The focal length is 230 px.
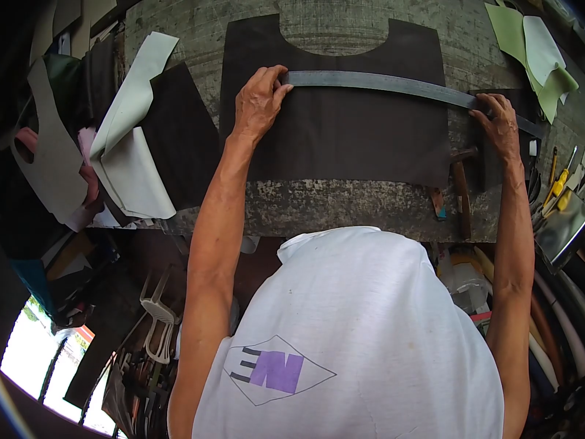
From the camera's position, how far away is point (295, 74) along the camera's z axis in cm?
33.3

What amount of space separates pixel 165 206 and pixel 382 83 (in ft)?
1.77

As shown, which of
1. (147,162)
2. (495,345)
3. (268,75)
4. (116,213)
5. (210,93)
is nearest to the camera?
(495,345)

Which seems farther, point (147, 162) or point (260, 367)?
point (147, 162)

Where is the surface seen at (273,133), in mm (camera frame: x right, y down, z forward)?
(-37, -163, 406)

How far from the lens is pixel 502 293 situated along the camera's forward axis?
0.22 metres

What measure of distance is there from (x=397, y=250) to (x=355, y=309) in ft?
0.43

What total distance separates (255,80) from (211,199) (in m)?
0.20

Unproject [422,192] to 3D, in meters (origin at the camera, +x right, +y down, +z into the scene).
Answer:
(0.276, -0.061, 0.420)

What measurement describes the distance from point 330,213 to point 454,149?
30.6 centimetres

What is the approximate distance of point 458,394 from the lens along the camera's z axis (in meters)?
0.12

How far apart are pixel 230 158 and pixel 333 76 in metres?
0.22

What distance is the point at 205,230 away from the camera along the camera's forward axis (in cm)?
30.4

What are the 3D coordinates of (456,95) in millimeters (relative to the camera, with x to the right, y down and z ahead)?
(295, -237, 283)

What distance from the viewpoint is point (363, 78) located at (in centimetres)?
31.3

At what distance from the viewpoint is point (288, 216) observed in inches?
19.82

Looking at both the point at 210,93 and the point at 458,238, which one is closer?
the point at 210,93

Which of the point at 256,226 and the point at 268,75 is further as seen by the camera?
the point at 256,226

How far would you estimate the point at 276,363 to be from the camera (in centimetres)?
18.7

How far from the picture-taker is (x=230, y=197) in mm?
318

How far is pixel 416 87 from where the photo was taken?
298mm

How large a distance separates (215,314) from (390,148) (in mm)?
401

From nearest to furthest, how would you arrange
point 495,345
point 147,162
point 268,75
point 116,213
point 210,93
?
point 495,345, point 268,75, point 210,93, point 147,162, point 116,213
